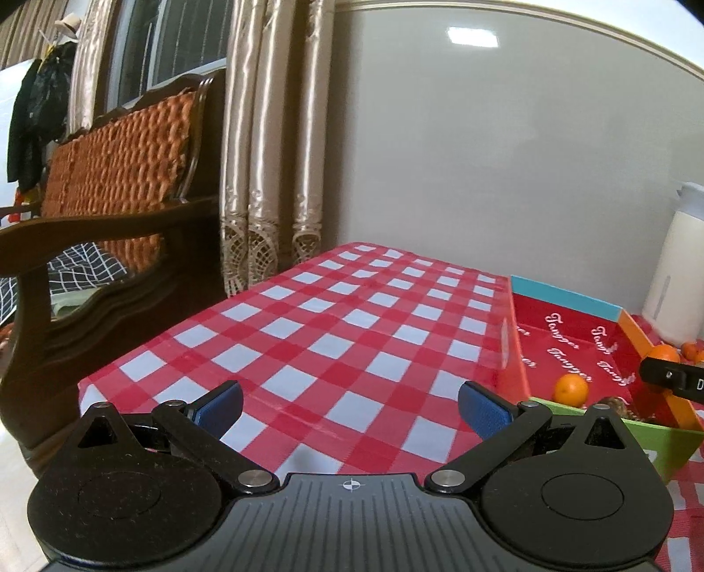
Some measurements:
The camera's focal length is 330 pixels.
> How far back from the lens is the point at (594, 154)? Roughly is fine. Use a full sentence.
The distance from the camera to the point at (594, 154) is 43 centimeters.
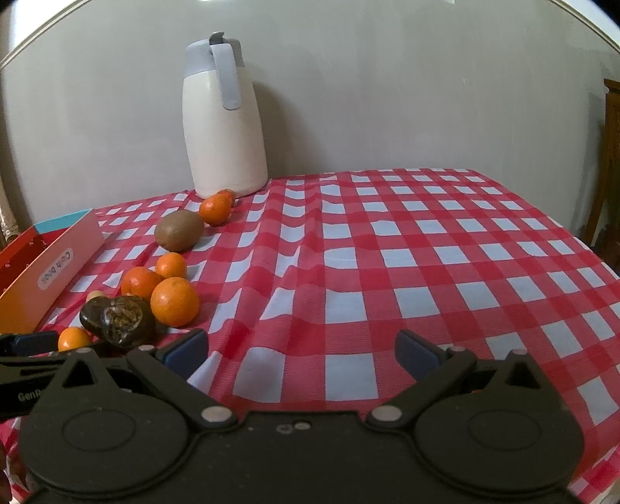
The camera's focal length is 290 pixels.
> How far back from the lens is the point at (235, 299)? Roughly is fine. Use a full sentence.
The distance from the camera to the point at (235, 299) is 22 centimeters.
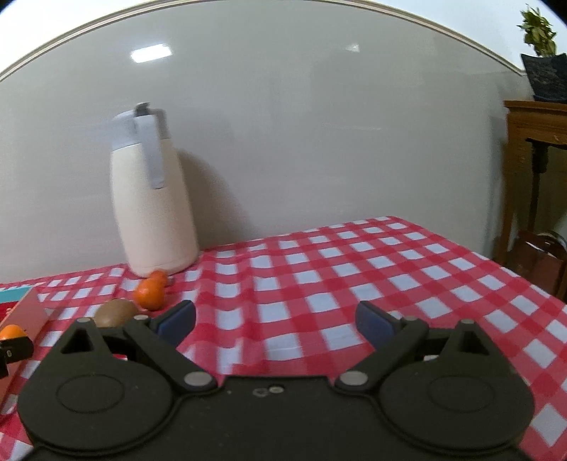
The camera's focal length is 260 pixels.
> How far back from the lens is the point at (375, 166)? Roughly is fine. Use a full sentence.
The distance from the camera to the point at (375, 166) is 56 centimeters.
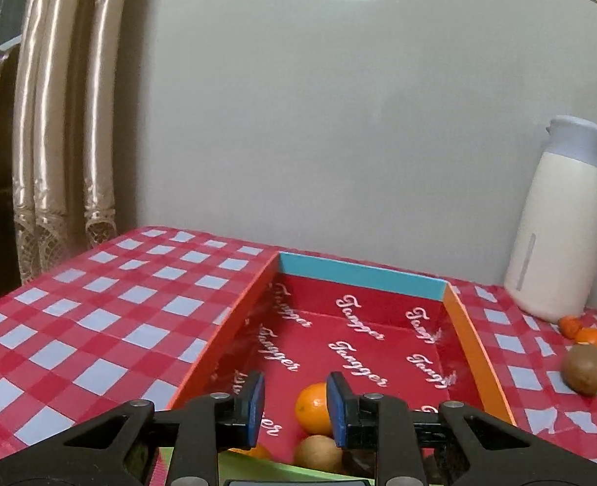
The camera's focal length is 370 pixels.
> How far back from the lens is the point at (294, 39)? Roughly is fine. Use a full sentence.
The distance from the camera to the point at (294, 39) is 52 centimeters.
